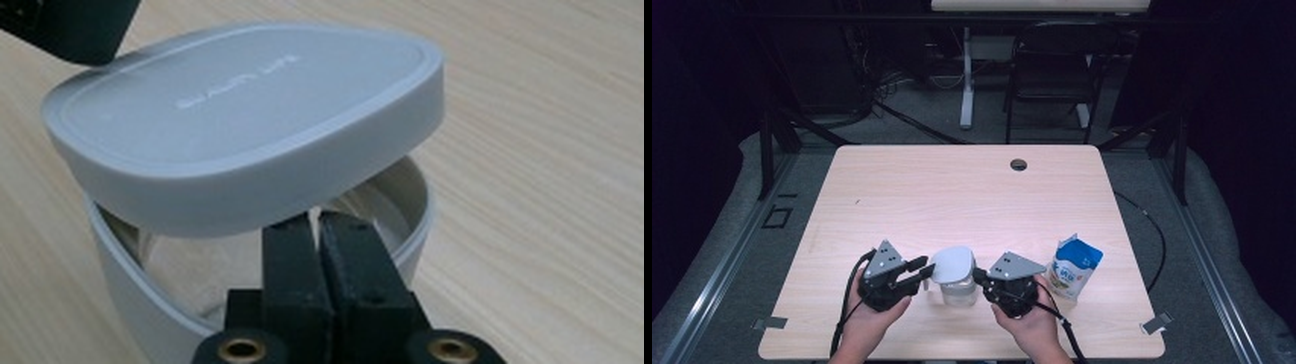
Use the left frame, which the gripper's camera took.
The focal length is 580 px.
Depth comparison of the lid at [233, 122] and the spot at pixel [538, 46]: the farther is the spot at pixel [538, 46].
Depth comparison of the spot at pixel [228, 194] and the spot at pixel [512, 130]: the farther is the spot at pixel [512, 130].
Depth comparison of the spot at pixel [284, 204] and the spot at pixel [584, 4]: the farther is the spot at pixel [584, 4].
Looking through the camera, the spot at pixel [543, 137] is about 0.325 m away.
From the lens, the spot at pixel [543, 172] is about 0.305 m away.
